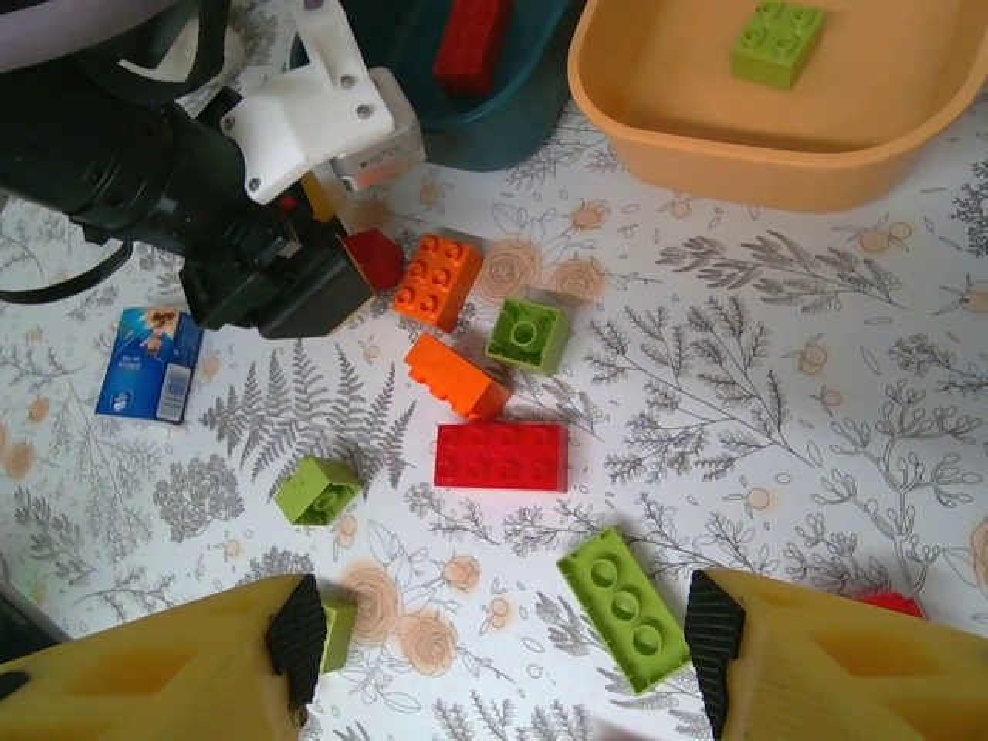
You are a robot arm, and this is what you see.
[request] If the green brick at <615, 593> had been mistakenly moved to exactly where the light green lego at <777, 45> is, which way would it need to go back in the image, left or right?
[reply] left
[request] To tow the green brick at <615, 593> farther from the light green lego at <777, 45>, which way should the robot drag it, left or right?
[reply] left
